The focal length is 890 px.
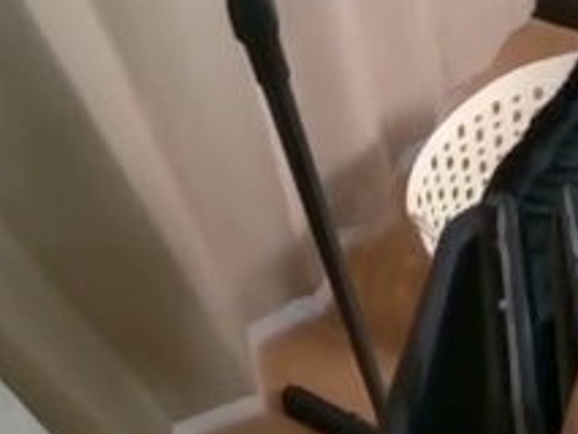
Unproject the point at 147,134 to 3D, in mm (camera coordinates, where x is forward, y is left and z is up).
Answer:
(1082, 154, 96)

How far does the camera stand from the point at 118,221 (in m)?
1.016

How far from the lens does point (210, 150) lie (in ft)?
3.799

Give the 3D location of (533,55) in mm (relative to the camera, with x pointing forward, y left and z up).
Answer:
(1770, -502, 335)

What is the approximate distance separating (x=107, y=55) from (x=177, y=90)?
0.119 meters

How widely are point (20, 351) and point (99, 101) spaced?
264 millimetres

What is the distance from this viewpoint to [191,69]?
1058 mm

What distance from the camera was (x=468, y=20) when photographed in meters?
1.613

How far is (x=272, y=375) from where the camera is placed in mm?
1431

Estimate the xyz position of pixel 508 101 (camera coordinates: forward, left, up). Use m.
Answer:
(1.297, -0.331, 0.175)

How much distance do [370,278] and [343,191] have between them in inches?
6.80

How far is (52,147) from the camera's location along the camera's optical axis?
0.913 meters

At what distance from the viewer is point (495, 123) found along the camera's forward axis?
1.309 meters

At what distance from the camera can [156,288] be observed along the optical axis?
1126mm

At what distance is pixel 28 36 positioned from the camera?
0.810m
